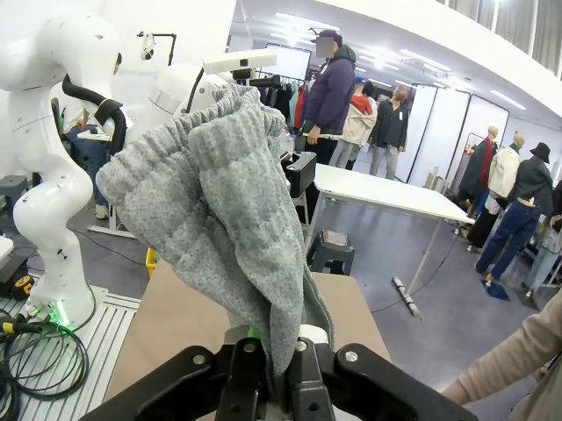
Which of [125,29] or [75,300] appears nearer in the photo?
[75,300]

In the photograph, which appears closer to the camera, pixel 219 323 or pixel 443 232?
pixel 219 323

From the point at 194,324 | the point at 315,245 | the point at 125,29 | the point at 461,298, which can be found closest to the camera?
the point at 194,324

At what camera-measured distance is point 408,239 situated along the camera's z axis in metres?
3.540

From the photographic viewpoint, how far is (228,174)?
82 millimetres

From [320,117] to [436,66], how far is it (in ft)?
11.657

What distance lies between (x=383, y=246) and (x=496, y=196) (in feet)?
5.170

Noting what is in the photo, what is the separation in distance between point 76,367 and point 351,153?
3.774 metres

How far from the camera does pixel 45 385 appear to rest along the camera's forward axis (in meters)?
0.515

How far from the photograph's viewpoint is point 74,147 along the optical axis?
2.391 metres

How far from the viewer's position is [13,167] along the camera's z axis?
2237 mm

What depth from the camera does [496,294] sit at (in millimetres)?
2676

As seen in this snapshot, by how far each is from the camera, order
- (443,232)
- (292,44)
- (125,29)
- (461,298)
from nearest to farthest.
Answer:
(461,298) < (125,29) < (443,232) < (292,44)

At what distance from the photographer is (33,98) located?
53.6cm

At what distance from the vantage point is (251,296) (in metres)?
0.102

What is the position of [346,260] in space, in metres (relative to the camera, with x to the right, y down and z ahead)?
(0.452, 0.264, 2.164)

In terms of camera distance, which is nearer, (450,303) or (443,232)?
(450,303)

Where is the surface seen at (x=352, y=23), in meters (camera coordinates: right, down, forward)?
(0.996, -2.755, 3.764)

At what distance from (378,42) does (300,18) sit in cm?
128.5

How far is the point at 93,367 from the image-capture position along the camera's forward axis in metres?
0.618

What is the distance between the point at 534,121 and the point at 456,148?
5.879 ft

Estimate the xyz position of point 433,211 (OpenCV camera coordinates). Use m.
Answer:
(0.952, -0.062, 1.844)

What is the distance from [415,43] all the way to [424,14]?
64.7cm
